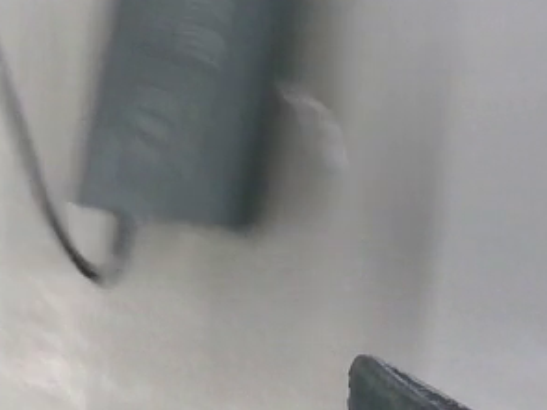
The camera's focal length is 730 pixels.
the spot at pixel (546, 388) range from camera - 236 mm
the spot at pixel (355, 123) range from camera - 254 mm
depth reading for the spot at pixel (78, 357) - 268 mm
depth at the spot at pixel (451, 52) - 249 mm
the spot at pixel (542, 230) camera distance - 240 mm
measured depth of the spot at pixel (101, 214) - 270 mm
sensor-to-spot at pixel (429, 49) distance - 251 mm
